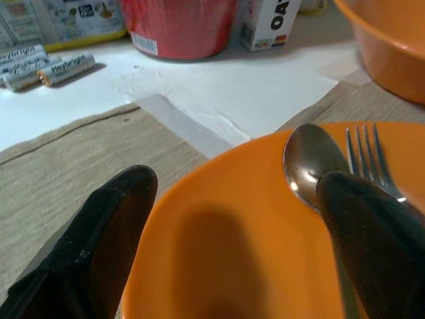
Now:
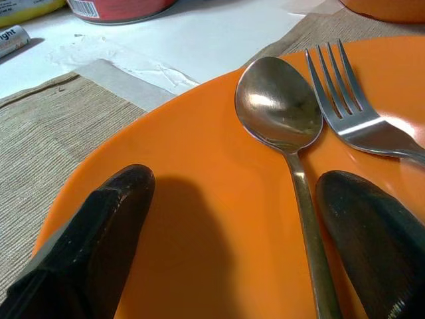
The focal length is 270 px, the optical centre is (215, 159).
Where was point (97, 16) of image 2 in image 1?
[156, 53]
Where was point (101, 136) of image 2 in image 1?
[163, 171]
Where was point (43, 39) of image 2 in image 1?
[105, 65]
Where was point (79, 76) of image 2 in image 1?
[140, 109]
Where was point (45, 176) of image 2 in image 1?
hidden
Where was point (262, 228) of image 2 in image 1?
[301, 277]
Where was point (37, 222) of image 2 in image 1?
hidden
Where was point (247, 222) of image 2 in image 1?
[289, 269]
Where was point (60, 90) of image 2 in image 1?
[124, 119]
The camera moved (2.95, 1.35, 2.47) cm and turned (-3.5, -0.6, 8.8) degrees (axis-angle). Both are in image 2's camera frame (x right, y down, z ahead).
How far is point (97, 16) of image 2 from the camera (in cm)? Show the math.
Same point in image 1: (156, 53)
Lens distortion: small
Corrected for the turn = (156, 53) rotated by (3.5, 0.6, -8.8) degrees = (140, 44)
Shift in x = 140 - 97 = 43 px
Pixels from centre = 140 - 215 = -75 px
Depth = (focal length * move right - pixels from centre * move ahead) / shift = (270 * 2.95 - (-75) * 2.47) / 43 = (796.5 - (-185.25)) / 43 = 981.75 / 43 = 22.8 cm
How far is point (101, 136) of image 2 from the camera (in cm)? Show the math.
Same point in image 1: (163, 171)
Lens distortion: small
Corrected for the turn = (163, 171) rotated by (3.5, 0.6, -8.8) degrees = (167, 162)
Shift in x = 167 - 101 = 66 px
Pixels from centre = 167 - 215 = -48 px
Depth = (focal length * move right - pixels from centre * move ahead) / shift = (270 * 2.95 - (-48) * 2.47) / 66 = (796.5 - (-118.56)) / 66 = 915.06 / 66 = 13.9 cm
